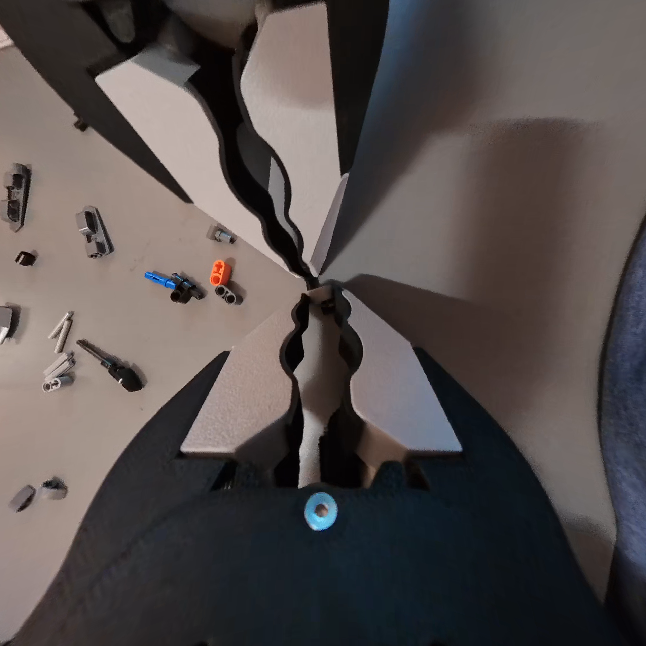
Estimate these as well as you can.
extra camera distance the point at (334, 173) compared to the point at (355, 16):
31 millimetres
the point at (567, 118) camera depth:
133 millimetres
dist the point at (567, 118) to the point at (78, 10):
191 millimetres
